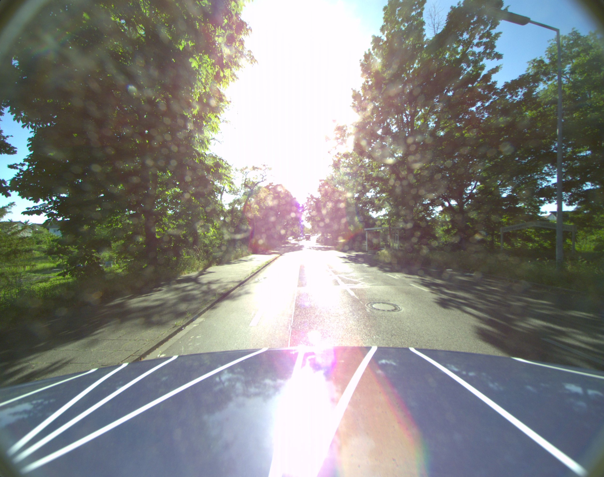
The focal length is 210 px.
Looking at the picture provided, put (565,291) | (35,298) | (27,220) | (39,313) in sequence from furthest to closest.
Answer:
1. (27,220)
2. (565,291)
3. (35,298)
4. (39,313)

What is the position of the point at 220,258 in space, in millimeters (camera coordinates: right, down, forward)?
(-5160, 1079, 13162)

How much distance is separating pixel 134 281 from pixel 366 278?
26.6ft

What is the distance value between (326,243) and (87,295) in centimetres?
4495

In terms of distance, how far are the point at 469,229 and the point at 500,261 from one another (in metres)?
16.3

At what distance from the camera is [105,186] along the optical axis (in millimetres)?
6114

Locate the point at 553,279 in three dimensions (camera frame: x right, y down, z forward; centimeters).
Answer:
(705, 110, 597)

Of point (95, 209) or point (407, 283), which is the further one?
point (407, 283)

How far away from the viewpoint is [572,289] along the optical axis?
18.1 ft

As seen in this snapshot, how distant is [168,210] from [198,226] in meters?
2.02

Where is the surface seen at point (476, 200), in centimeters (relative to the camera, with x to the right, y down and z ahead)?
(1833, -431, 2249)

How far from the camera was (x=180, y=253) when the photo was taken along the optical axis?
10672 mm

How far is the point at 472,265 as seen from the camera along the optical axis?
9657mm

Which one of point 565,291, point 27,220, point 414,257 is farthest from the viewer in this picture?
point 414,257

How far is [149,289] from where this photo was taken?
22.6 ft

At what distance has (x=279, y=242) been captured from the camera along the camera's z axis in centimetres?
4654

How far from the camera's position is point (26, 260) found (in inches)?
329

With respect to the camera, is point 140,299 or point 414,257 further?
point 414,257

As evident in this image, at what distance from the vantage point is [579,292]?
546cm

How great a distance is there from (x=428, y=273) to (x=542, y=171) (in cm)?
1566

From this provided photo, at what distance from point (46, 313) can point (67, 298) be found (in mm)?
734

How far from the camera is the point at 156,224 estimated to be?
36.4ft

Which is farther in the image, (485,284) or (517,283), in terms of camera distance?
(485,284)
